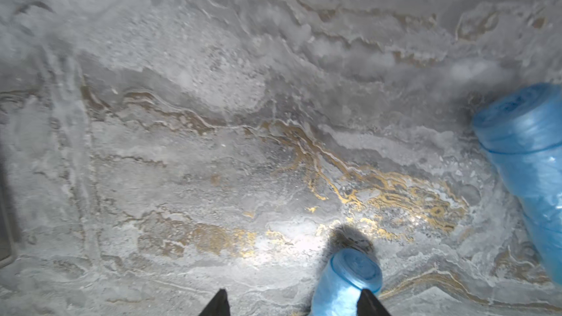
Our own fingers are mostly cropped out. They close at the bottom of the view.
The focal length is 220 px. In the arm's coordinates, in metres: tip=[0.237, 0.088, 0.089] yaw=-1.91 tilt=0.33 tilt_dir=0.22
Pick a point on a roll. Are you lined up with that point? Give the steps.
Roll: pixel (334, 312)
Spot straight below the gripper: (314, 226)
Gap right in the picture ≈ 0.018 m
Gap up in the picture ≈ -0.044 m
Picture right, in the arm's axes = (cos(yaw), sin(yaw)) = (cos(-1.91), sin(-1.91)) = (-0.333, -0.943)
Picture up, in the arm's axes = (-sin(yaw), cos(yaw)) = (0.943, -0.333)
Move = gap right × picture right + gap up × picture up = 0.018 × (-0.333, -0.943) + (-0.044) × (0.943, -0.333) = (-0.047, -0.002) m
New position = tip + move = (0.237, 0.088) + (-0.047, -0.002) = (0.190, 0.086) m
Length of the move = √((-0.047)² + (-0.002)²) = 0.047 m
Lined up (within 0.02 m)? 0.047 ≥ 0.02, so no
